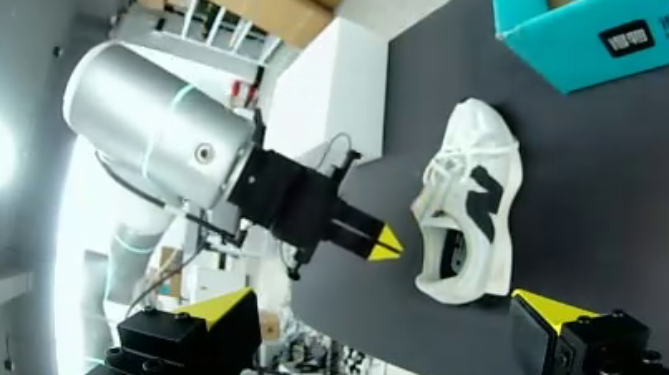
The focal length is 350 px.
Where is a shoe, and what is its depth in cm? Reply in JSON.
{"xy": [465, 198], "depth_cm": 42.1}
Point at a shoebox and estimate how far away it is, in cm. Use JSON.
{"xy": [666, 30], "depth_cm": 25.1}
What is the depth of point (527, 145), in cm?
46.0
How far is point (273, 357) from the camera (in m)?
2.204
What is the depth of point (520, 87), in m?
0.486
